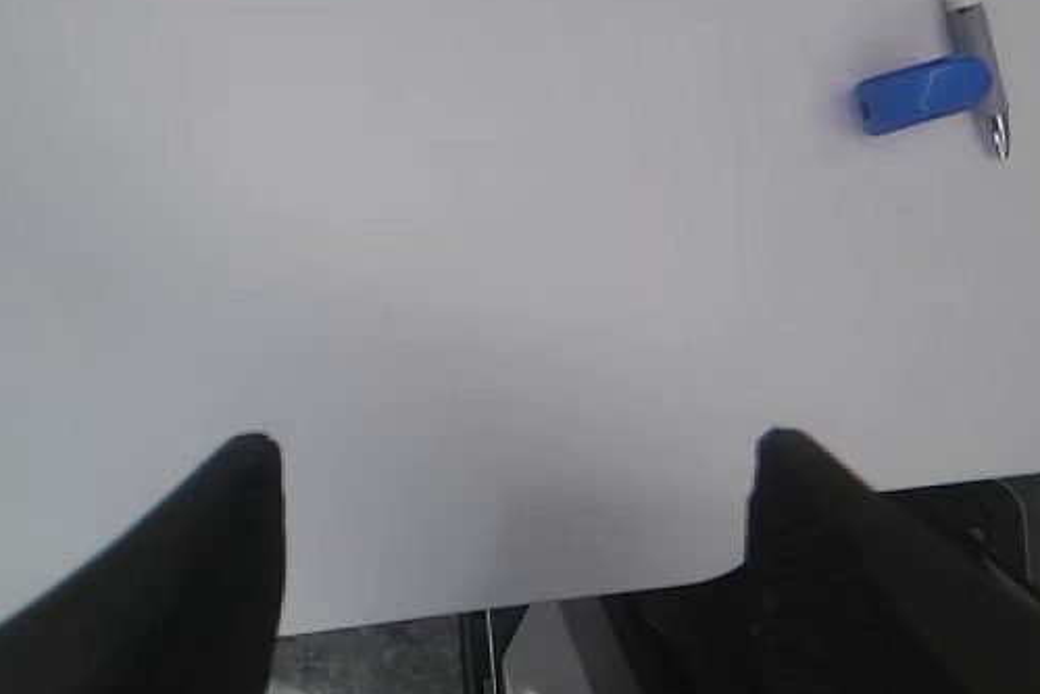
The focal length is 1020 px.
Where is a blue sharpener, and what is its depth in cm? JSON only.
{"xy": [897, 101], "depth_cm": 34.4}
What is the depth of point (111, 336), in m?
0.354
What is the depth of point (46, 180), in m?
0.353
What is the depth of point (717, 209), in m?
0.369
